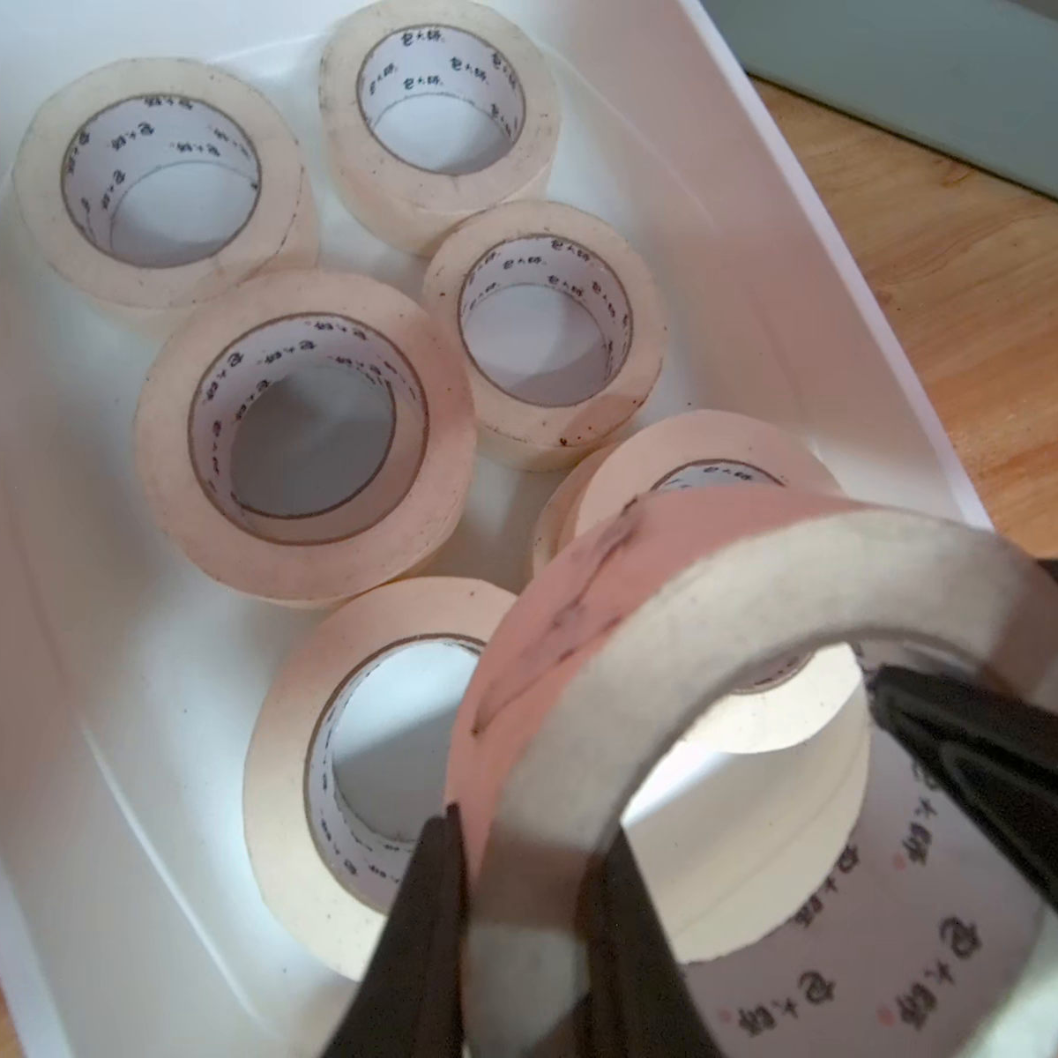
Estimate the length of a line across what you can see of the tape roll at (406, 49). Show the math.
True size ≈ 11.6 cm
Opposite edges: (331, 166), (541, 55)
Size in pixels = √((541 − 331)² + (166 − 55)²) = 238 px
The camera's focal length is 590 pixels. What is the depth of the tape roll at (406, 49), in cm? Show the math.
Depth = focal length × true size ÷ size in pixels = 590 × 11.6 ÷ 238 = 28.8 cm
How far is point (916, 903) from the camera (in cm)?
10.9
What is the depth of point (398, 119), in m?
0.302
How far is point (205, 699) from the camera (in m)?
0.243
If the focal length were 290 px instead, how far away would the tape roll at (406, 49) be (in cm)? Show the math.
Depth = focal length × true size ÷ size in pixels = 290 × 11.6 ÷ 238 = 14.1 cm
